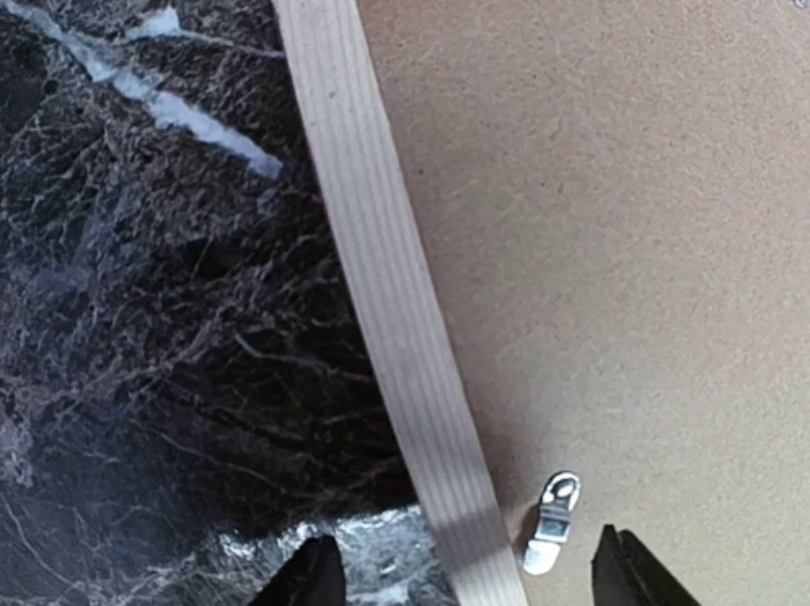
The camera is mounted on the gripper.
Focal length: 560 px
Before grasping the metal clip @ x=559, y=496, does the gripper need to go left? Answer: no
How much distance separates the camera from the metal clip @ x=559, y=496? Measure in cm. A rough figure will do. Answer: approximately 12 cm
